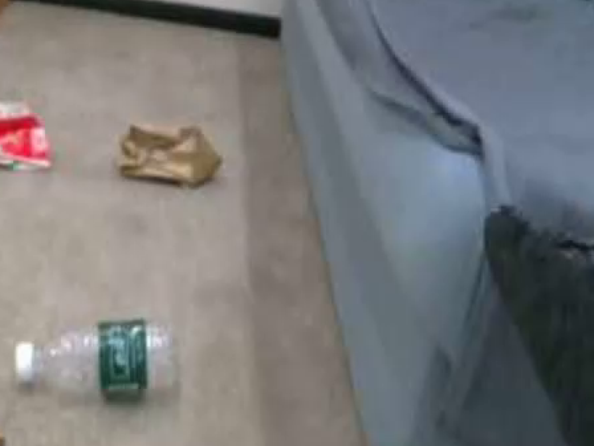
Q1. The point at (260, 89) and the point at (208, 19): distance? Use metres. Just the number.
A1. 0.43

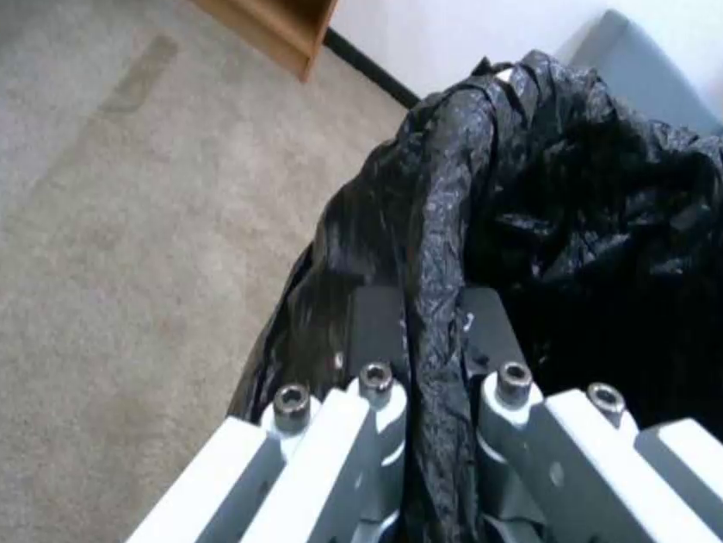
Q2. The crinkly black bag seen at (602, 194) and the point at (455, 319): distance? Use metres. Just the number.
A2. 0.13

